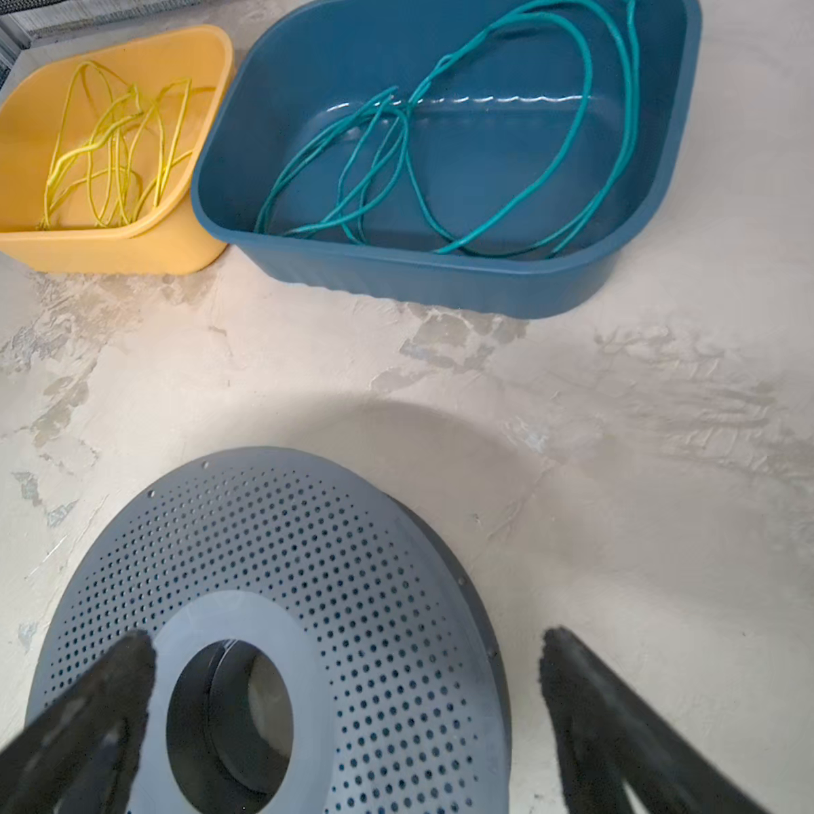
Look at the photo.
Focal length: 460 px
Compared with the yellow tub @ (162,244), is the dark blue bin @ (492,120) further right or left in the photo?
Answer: Right
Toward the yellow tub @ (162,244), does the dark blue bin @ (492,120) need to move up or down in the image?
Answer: Down
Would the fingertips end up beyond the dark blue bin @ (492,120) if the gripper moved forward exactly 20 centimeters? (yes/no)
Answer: No
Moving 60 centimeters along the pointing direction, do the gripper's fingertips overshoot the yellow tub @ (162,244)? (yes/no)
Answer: Yes
